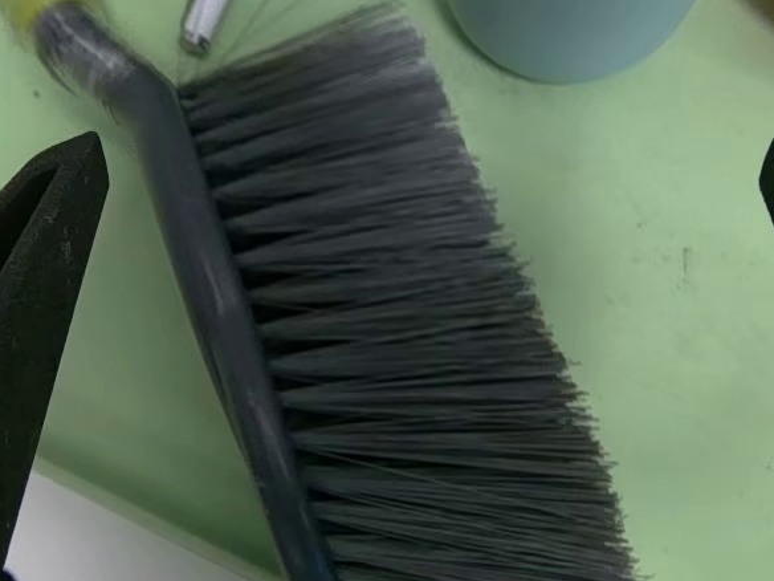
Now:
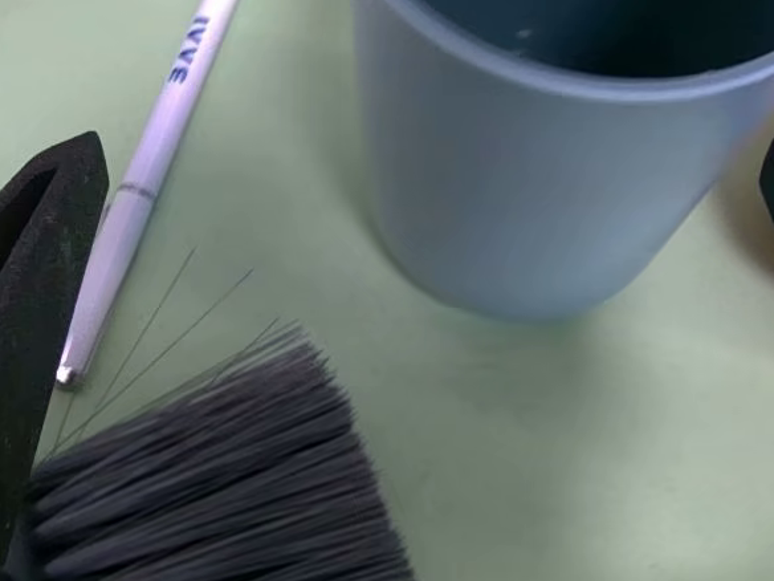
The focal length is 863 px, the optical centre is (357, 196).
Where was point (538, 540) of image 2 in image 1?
[550, 182]
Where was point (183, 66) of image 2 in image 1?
out of view
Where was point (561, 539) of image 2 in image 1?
[567, 183]
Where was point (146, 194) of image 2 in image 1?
out of view
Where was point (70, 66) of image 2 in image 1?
out of view
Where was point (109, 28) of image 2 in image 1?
out of view
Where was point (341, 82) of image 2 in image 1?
out of view
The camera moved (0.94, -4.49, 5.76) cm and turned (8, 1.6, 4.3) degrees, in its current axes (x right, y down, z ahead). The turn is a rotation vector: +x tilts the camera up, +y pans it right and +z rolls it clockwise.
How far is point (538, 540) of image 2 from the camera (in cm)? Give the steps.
In image 1: (550, 182)
Lens distortion: small
Without the rotation = (550, 182) rotated by (-8, -1.6, -4.3) degrees = (529, 289)
Shift in y = 289 - 540 = -251 px
Pixels from centre = 289 - 196 = 93 px
Depth = (focal length · move down - pixels from centre · move ahead) / shift = (863 · (-4.49) - 93 · 5.76) / (-251) = (-3874.87 - 535.68) / (-251) = -4410.55 / (-251) = 17.6 cm
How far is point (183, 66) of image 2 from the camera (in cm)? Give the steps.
In image 1: out of view, so can't triangulate
Depth ≈ 21.9 cm
